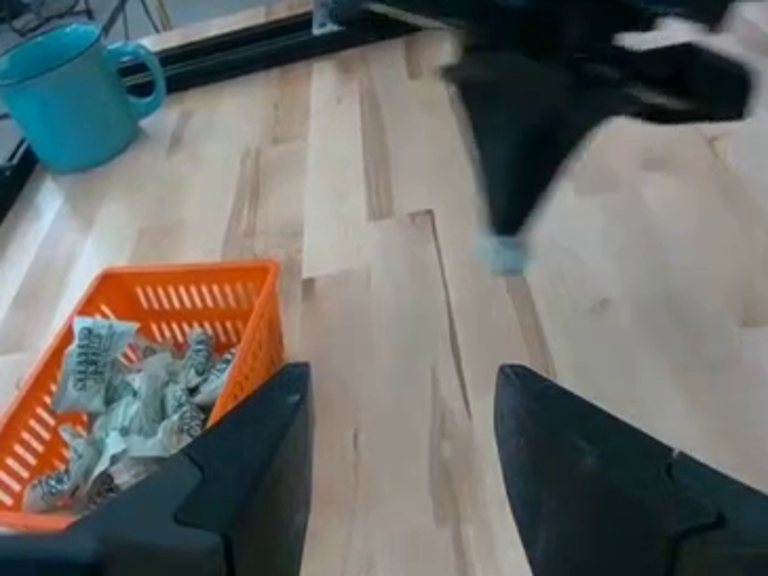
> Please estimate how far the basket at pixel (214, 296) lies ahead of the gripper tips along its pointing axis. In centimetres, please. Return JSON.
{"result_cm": 24.8}
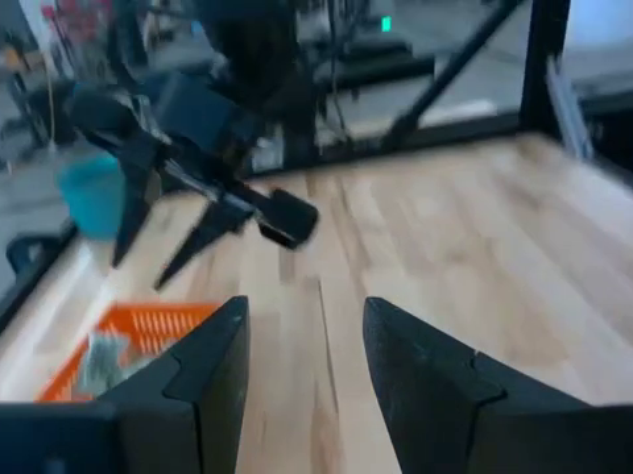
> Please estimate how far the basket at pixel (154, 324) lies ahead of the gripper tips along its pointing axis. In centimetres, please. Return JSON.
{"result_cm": 23.5}
